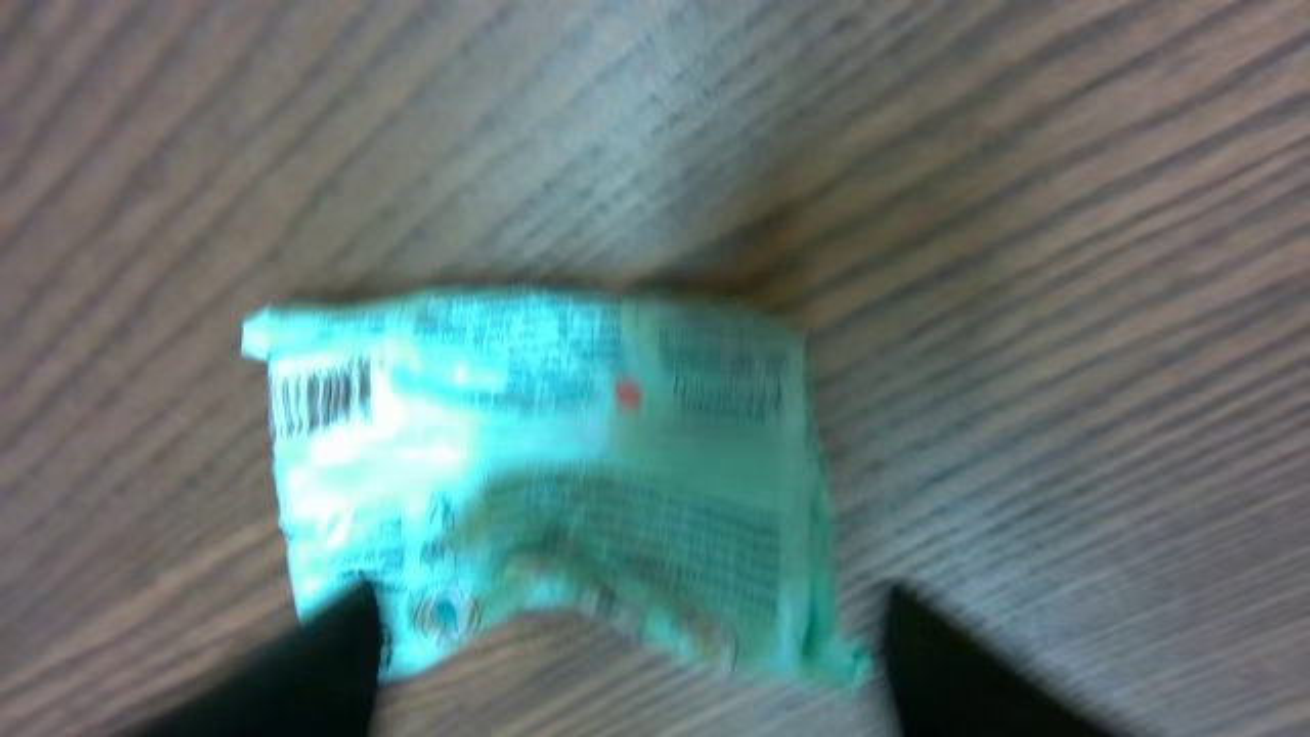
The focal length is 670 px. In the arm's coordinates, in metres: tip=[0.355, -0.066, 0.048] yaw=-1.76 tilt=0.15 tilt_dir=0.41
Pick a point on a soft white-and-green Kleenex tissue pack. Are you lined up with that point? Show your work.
Soft white-and-green Kleenex tissue pack: pixel (547, 443)
Where the gripper would land: (666, 485)
Offset right in the picture ≈ -0.025 m
Offset up in the picture ≈ 0.005 m
Picture right, in the arm's axes = (cos(yaw), sin(yaw)) = (cos(-1.76), sin(-1.76)) = (-0.188, -0.982)
Picture up, in the arm's axes = (-sin(yaw), cos(yaw)) = (0.982, -0.188)
Move = offset right × picture right + offset up × picture up = -0.025 × (-0.188, -0.982) + 0.005 × (0.982, -0.188) = (0.010, 0.024) m
Target = tip + move = (0.355, -0.066) + (0.010, 0.024) = (0.365, -0.042) m
Distance to move = √(0.010² + 0.024²) = 0.026 m
Lined up (within 0.02 m)? 0.026 ≥ 0.02, so no
